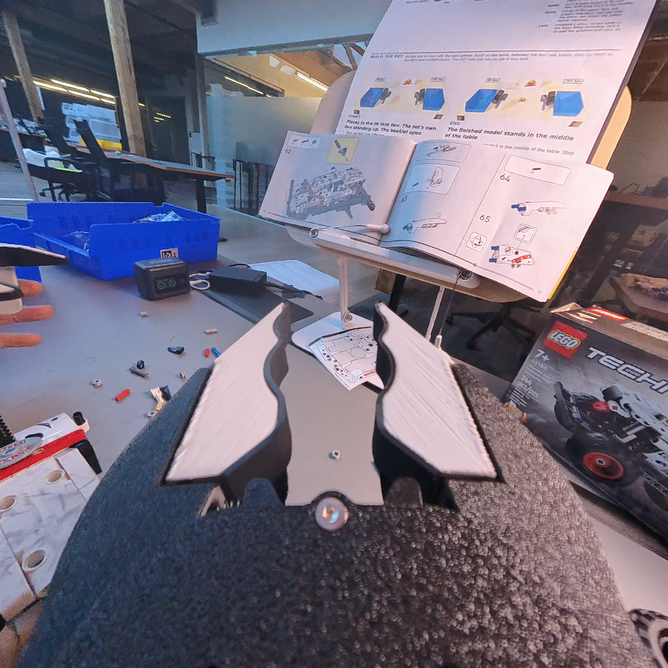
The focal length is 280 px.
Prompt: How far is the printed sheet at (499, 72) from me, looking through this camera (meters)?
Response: Depth: 0.300 meters.

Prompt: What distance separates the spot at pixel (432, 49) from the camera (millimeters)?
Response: Around 332 millimeters.

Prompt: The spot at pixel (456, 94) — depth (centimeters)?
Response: Around 31.5 centimeters.

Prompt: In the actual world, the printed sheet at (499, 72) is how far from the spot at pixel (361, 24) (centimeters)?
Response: Somewhere around 452.8 centimeters.

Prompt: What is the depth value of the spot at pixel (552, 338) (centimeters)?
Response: About 29.6 centimeters from the camera.

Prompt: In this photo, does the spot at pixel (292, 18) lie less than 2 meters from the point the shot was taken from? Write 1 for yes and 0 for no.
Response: 0

